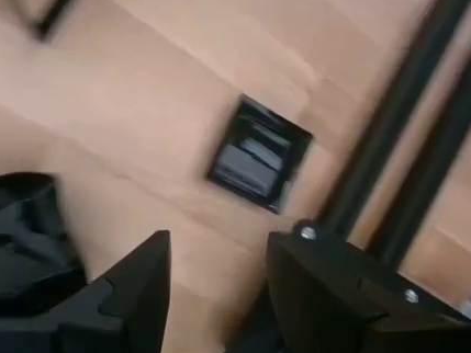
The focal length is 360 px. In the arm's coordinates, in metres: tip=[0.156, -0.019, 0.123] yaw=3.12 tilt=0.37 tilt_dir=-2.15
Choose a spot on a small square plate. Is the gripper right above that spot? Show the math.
Small square plate: at (264, 145)
Spot straight below the gripper: (163, 212)
Offset right in the image ≈ 0.072 m
Offset up in the image ≈ 0.048 m
Image right, in the arm's axes = (cos(yaw), sin(yaw)) = (cos(3.12), sin(3.12)) = (-1.000, 0.022)
Image up, in the arm's axes = (-sin(yaw), cos(yaw)) = (-0.022, -1.000)
Move = offset right · image right + offset up · image up = 0.072 · (-1.000, 0.022) + 0.048 · (-0.022, -1.000) = (-0.073, -0.046) m
Goal = tip + move = (0.156, -0.019) + (-0.073, -0.046) = (0.083, -0.065) m
Distance to move = √((-0.073)² + (-0.046)²) = 0.086 m
Lined up (within 0.02 m)? 0.086 ≥ 0.02, so no
